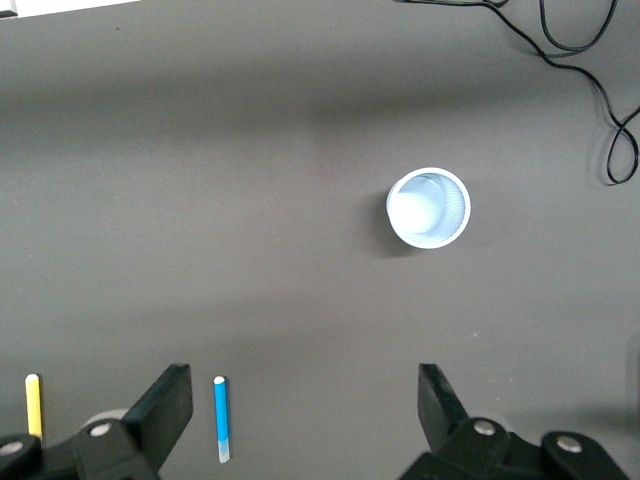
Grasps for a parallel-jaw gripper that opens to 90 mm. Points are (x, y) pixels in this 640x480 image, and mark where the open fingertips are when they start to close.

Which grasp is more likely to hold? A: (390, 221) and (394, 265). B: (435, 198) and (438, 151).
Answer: B

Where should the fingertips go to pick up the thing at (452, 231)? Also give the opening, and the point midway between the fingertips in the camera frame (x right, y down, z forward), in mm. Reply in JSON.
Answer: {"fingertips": [[395, 244], [402, 169]], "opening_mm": 90, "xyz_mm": [91, -41, 464]}

